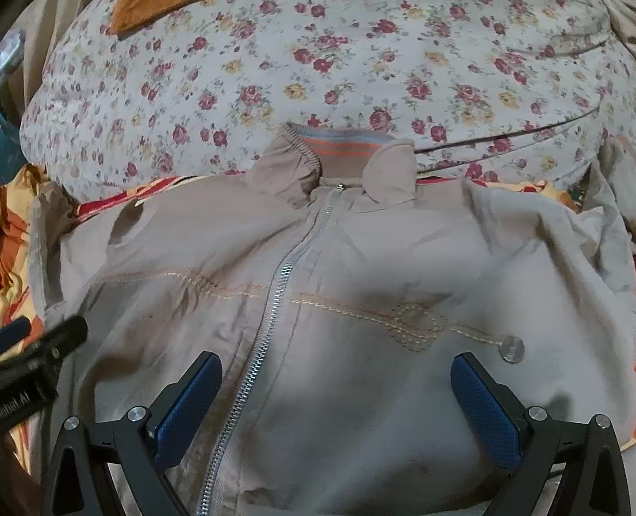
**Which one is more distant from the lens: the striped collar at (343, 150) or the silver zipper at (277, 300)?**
The striped collar.

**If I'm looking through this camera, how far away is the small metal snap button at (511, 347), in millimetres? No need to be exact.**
99 millimetres.

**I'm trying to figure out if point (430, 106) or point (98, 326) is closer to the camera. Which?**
Point (98, 326).

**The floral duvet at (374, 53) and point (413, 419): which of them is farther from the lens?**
The floral duvet at (374, 53).

